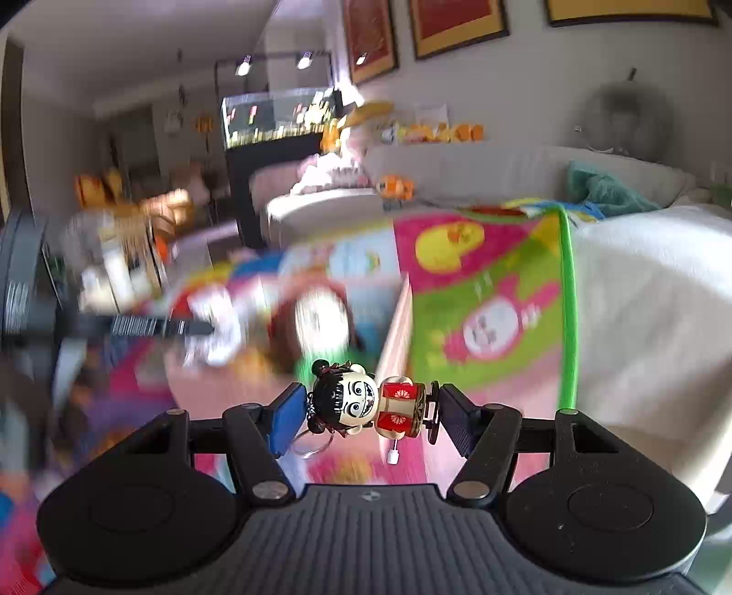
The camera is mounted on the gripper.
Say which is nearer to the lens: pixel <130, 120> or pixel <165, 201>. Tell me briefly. Pixel <165, 201>, I think.
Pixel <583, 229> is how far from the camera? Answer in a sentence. It's about 0.32 metres away.
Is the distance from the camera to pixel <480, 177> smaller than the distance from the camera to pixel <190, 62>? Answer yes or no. Yes
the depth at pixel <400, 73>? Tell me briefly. Depth: 1.70 metres.
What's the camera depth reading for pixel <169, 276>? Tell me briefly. Estimated at 1.09 metres.
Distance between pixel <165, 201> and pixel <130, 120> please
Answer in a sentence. I'd say 3.29 metres.
